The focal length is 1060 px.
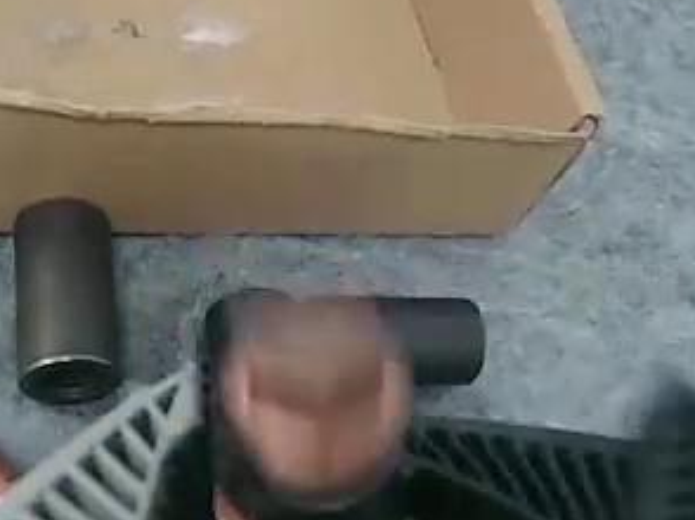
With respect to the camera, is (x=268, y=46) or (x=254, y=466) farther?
(x=268, y=46)

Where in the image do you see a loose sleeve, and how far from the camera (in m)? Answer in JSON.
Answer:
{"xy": [67, 301], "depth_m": 0.199}

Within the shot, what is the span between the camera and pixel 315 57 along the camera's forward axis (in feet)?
0.941

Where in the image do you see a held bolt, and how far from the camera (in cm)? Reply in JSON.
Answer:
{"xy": [313, 377], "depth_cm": 11.4}

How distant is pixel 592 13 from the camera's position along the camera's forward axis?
1.149ft

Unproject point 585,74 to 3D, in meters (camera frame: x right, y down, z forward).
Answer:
(0.056, -0.044, 0.253)

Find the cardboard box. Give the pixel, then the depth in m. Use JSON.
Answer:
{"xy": [173, 161], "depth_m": 0.215}

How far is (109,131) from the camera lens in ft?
0.666

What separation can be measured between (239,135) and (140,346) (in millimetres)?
50

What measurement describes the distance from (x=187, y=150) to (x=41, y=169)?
2.9cm

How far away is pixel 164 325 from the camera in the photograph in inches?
9.02

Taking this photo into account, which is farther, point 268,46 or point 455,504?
point 268,46

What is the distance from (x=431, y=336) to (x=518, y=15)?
0.095 meters

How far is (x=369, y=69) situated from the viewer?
0.950 ft

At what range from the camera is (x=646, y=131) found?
0.320 m

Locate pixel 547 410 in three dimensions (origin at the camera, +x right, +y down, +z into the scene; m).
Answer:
(0.046, 0.035, 0.247)

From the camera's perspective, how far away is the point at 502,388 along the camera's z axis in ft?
0.810

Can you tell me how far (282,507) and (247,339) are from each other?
2.0 centimetres

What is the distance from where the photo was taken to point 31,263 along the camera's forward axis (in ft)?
0.669

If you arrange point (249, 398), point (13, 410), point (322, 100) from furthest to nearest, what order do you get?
point (322, 100) → point (13, 410) → point (249, 398)
